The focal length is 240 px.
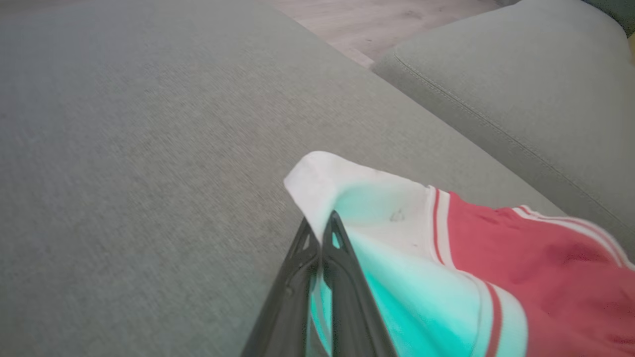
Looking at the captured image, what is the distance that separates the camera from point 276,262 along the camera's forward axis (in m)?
0.134

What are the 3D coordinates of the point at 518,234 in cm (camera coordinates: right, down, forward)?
(14.0, 2.5, 16.7)

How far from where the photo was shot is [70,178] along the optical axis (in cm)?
14.2

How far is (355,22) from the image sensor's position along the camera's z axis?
1.304 m

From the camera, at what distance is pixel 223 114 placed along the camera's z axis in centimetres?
19.0

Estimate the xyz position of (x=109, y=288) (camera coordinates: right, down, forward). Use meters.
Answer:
(-0.102, 0.044, 0.116)

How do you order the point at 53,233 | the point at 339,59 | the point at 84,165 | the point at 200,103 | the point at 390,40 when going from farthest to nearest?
the point at 390,40
the point at 339,59
the point at 200,103
the point at 84,165
the point at 53,233

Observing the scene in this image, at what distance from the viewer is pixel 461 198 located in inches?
7.62

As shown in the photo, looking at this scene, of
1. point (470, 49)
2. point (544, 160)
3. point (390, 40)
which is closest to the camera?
point (544, 160)

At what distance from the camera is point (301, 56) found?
27.3 cm

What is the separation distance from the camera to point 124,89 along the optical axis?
0.616 feet

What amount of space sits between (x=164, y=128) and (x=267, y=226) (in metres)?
0.107

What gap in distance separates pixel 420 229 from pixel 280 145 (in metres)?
0.114

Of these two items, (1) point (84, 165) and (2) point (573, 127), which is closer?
(1) point (84, 165)

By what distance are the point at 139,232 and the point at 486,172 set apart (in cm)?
27.9

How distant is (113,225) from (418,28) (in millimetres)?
1873

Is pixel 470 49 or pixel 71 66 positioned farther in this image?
pixel 470 49

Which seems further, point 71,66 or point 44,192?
point 71,66

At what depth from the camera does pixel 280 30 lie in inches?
11.96

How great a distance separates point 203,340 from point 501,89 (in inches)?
20.14

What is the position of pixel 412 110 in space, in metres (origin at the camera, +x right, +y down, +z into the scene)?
(0.103, -0.096, 0.263)

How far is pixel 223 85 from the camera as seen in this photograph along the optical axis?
0.693 feet

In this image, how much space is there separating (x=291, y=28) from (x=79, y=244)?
332 mm
